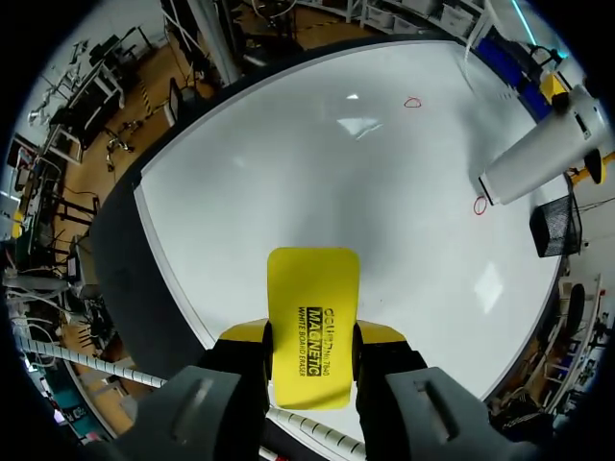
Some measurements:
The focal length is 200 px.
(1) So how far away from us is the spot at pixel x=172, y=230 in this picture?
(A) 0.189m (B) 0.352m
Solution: A
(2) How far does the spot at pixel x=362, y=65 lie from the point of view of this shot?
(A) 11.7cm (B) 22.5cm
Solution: B
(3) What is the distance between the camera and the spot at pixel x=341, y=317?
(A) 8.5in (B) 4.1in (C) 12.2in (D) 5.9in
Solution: B
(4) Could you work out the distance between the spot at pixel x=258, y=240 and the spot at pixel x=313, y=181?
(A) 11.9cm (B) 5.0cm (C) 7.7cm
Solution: C
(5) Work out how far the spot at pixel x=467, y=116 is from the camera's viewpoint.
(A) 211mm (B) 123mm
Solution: A
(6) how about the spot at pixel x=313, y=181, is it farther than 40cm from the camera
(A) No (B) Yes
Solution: A
